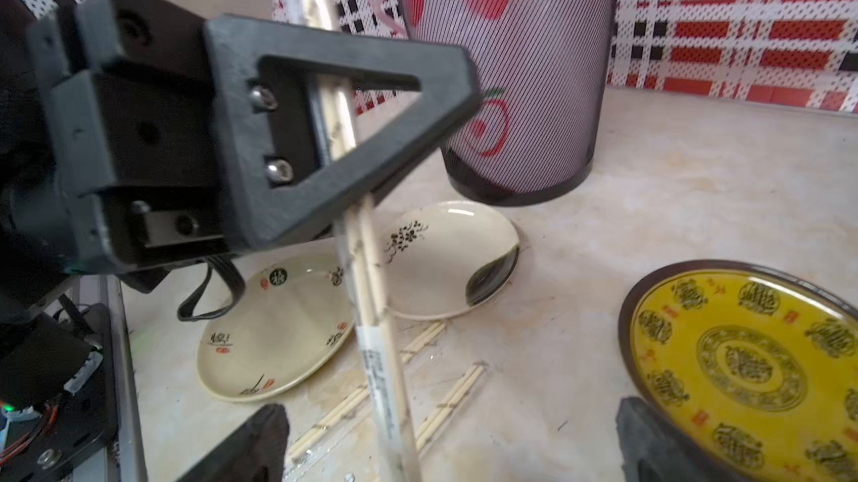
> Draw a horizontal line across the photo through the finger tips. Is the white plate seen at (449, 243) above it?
Yes.
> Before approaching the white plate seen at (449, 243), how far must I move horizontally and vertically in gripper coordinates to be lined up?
The alignment correction needed for the white plate seen at (449, 243) in the tool frame is 1 mm left and 79 mm down.
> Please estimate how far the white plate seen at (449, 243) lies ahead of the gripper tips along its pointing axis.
Projected onto the approach axis, the distance from the fingertips to the white plate seen at (449, 243) comes to 259 mm.
